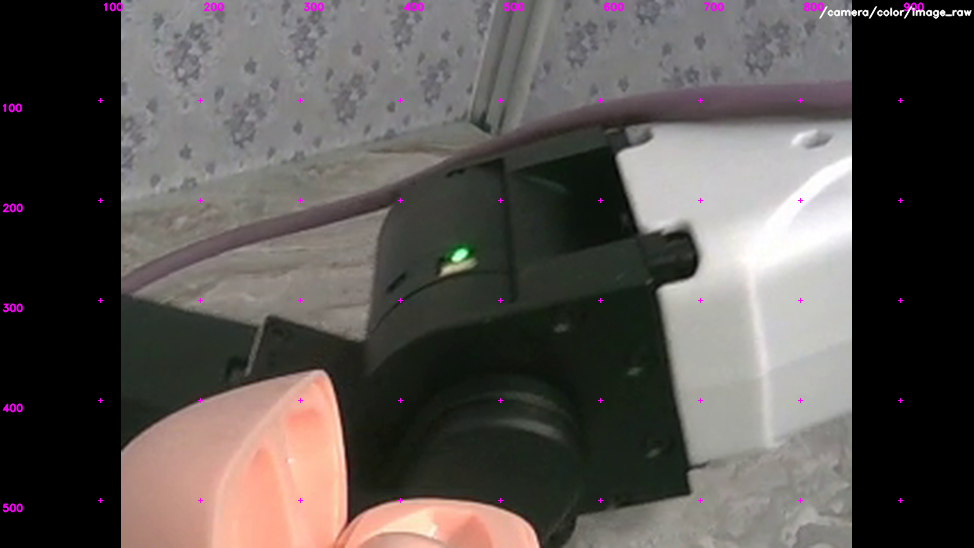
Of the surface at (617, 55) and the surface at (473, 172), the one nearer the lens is the surface at (473, 172).
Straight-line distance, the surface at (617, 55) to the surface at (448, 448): 0.77 meters.
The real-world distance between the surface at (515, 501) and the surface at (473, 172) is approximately 0.08 meters.
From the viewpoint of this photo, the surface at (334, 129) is 0.83 meters away.
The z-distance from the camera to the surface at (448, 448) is 0.17 meters.
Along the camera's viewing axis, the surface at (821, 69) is 0.77 meters out.
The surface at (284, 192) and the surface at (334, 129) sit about 0.12 meters from each other.
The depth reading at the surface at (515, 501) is 0.18 meters.
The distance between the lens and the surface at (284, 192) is 0.73 meters.
